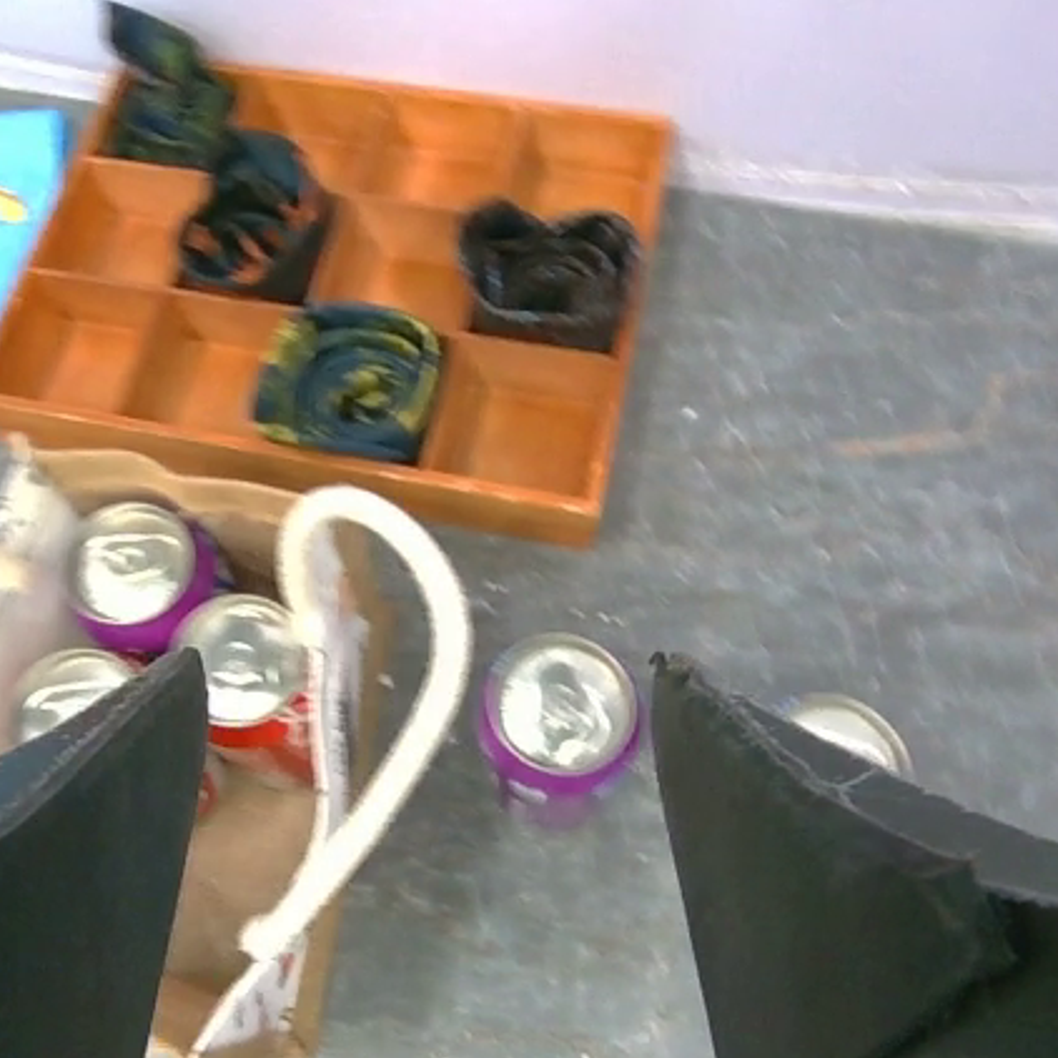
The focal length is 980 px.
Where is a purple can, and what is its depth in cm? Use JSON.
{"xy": [557, 710], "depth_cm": 36.9}
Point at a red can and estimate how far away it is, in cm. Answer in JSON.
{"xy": [256, 670], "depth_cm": 38.0}
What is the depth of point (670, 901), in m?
0.447
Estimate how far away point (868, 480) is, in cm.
52.0
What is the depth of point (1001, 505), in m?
0.511
